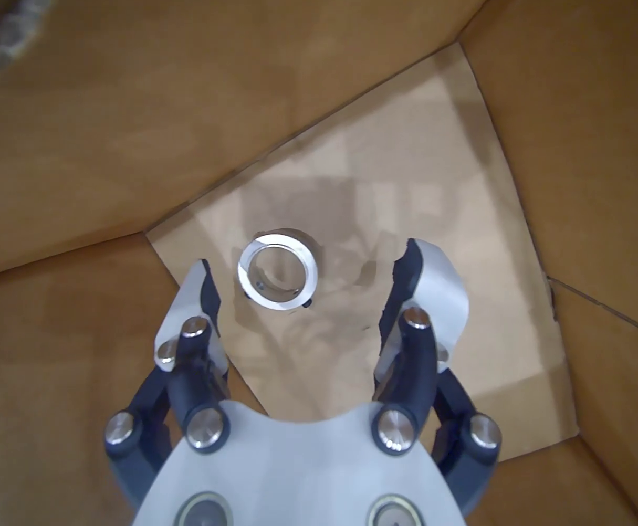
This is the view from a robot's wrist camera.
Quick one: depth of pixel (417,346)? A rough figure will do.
7cm

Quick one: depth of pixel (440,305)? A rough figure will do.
9cm

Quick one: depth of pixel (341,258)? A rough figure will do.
16cm

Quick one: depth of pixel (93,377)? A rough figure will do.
10cm

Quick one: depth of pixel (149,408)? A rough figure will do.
7cm

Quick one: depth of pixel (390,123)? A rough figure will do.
13cm

